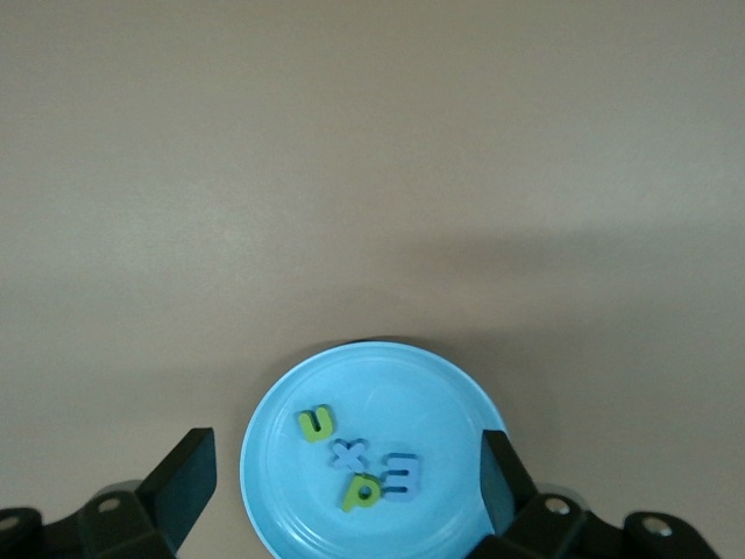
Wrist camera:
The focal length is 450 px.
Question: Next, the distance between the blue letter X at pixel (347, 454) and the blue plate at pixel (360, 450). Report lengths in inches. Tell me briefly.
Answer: 0.4 inches or so.

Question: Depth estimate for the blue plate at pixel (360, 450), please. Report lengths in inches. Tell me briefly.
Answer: Estimated at 13.6 inches.

